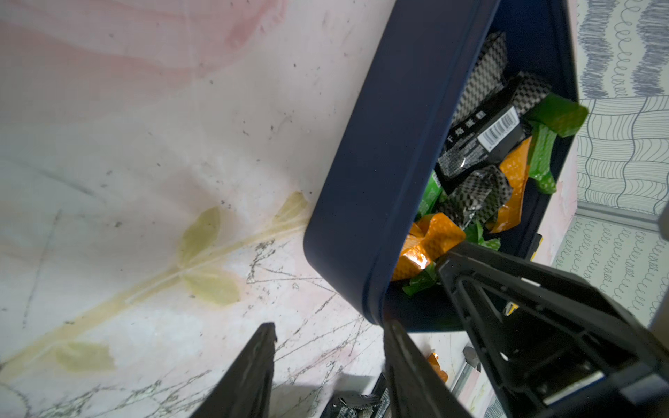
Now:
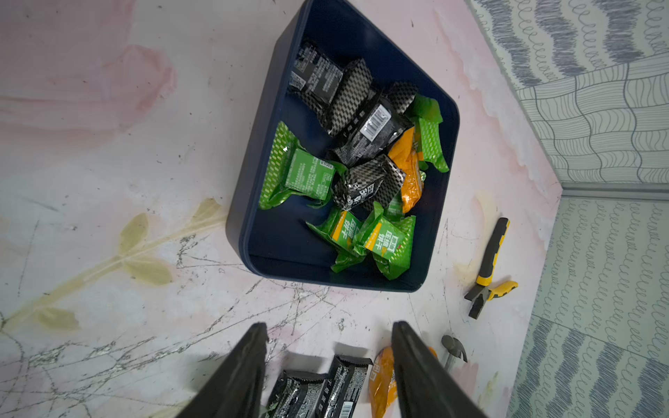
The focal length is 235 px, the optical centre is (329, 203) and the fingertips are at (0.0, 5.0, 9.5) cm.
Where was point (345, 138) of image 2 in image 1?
[449, 144]
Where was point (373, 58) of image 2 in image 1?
[516, 33]
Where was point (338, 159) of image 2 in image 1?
[440, 170]
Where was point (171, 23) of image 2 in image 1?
out of view
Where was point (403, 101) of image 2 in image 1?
[528, 99]
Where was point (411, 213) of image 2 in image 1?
[499, 234]
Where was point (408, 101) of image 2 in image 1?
[535, 101]
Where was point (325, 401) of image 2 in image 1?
out of view
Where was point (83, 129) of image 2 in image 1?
[147, 61]
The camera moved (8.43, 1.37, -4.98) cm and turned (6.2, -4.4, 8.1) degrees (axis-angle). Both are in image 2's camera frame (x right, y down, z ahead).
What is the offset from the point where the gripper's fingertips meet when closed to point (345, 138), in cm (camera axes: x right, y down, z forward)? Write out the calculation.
Match in image 1: (449, 144)
Lens distortion: small
With the camera's turn undone = (449, 144) rotated by (-6.2, 4.4, -8.1) degrees = (461, 151)
Parallax in x = 461 - 345 = 116 px
Pixels from centre = 461 - 329 = 132 px
Depth = (focal length · move right - pixels from centre · move ahead) / parallax = (235 · 8.43 - 132 · (-4.98)) / 116 = (1981.05 - (-657.36)) / 116 = 2638.41 / 116 = 22.7 cm
Right of the camera ≈ 1.5 cm
Down from the camera ≈ -5.9 cm
Offset = (right, down, depth) - fingertips = (1.5, -5.9, 22.7) - (0.0, 5.0, 9.5) = (1.5, -10.9, 13.2) cm
Would the fingertips close on that exact spot? no
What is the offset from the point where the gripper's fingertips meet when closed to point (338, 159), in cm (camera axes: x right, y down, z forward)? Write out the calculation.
Match in image 1: (440, 170)
Lens distortion: small
With the camera's turn undone = (440, 170) rotated by (-6.2, 4.4, -8.1) degrees = (457, 178)
Parallax in x = 457 - 338 = 119 px
Pixels from centre = 457 - 329 = 128 px
Depth = (focal length · move right - pixels from centre · move ahead) / parallax = (235 · 8.43 - 128 · (-4.98)) / 119 = (1981.05 - (-637.44)) / 119 = 2618.49 / 119 = 22.0 cm
Right of the camera ≈ 0.8 cm
Down from the camera ≈ -3.9 cm
Offset = (right, down, depth) - fingertips = (0.8, -3.9, 22.0) - (0.0, 5.0, 9.5) = (0.8, -8.9, 12.5) cm
Would the fingertips close on that exact spot? no
